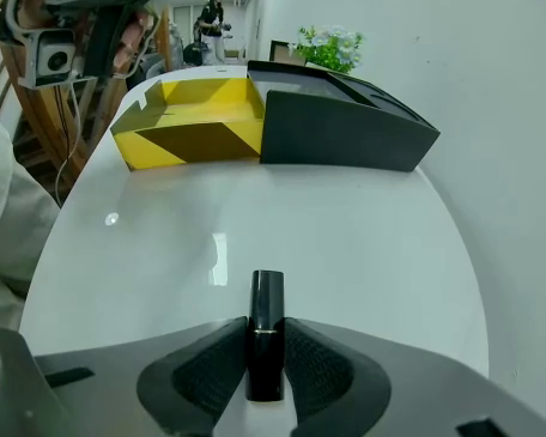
what's the real distance the spot at (270, 256) to the spot at (255, 120)
Answer in millimeters. Roughly is fine. Number only.
131
what's the real distance the spot at (296, 329) to the spot at (201, 84)
Answer in millimeters. Roughly is fine. Number only.
371
what's the real distance the spot at (229, 73) to the spot at (304, 167)
Answer in millimeters. Roughly is fine. Number only.
508
Depth difference? the spot at (229, 73) vs. the spot at (201, 84). Answer in millimeters. Roughly is fine. Number only.
216
